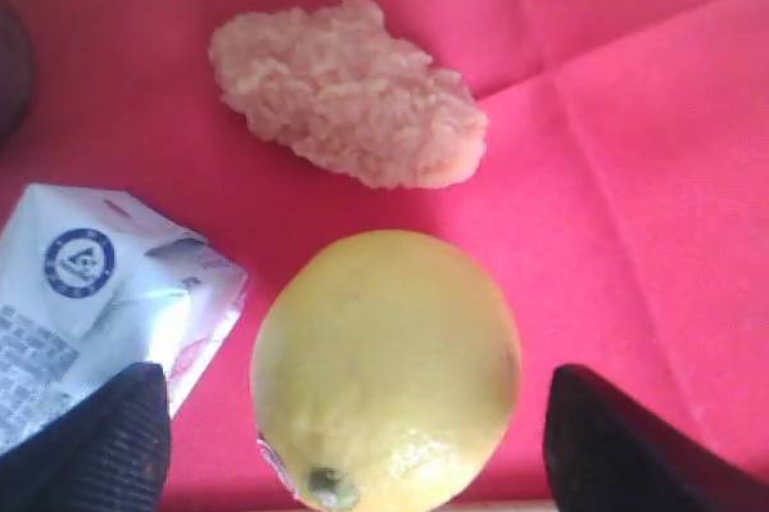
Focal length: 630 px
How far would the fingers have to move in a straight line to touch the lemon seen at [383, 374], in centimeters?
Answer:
1.3 centimeters
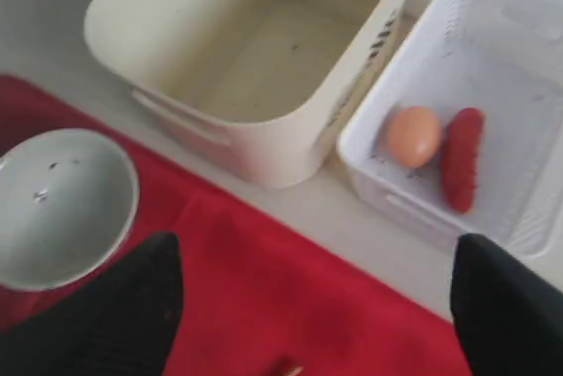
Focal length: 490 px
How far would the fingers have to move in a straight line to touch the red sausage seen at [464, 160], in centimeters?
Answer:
30.0 centimeters
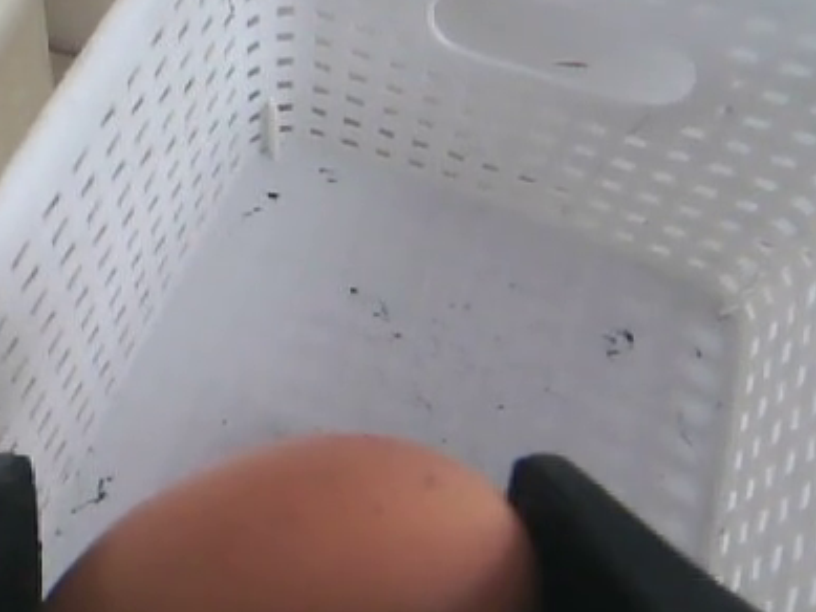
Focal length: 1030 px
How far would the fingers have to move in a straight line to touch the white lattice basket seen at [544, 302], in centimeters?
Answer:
13.9 centimeters
